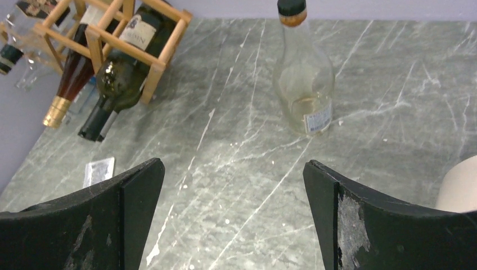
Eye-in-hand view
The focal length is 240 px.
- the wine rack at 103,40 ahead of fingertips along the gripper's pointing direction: 278 mm
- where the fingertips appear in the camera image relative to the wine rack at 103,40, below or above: Below
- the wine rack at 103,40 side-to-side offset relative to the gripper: Left 217 mm
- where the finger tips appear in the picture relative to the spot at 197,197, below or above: Above
